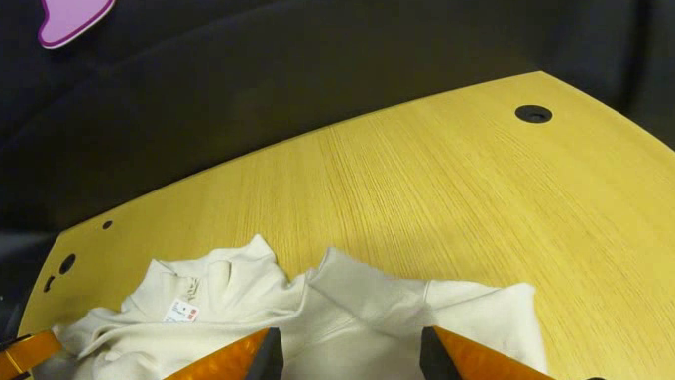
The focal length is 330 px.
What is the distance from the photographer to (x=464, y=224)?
0.277 m

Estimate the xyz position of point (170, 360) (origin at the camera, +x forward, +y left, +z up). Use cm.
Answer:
(22.4, 15.5, -17.7)

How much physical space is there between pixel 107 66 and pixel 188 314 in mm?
370

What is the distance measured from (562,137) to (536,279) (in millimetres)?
237

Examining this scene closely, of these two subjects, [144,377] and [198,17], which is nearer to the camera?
[144,377]

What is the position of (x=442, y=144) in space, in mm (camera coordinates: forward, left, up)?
(384, -133, 66)

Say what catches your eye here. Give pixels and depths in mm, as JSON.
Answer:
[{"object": "paper tag", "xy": [181, 311], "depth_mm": 267}, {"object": "table", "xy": [495, 230], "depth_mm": 261}]

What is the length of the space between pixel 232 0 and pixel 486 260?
1.372 feet

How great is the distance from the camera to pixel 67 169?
39.3cm

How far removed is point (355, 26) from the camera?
374mm

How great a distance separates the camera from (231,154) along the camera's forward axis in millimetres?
496

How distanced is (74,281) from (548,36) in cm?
95.5

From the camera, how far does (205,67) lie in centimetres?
37.4

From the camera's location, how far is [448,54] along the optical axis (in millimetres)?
435

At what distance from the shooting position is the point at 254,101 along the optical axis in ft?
1.442

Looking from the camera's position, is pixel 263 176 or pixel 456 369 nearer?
pixel 456 369

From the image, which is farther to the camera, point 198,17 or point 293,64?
point 293,64

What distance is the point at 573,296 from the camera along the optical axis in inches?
7.23
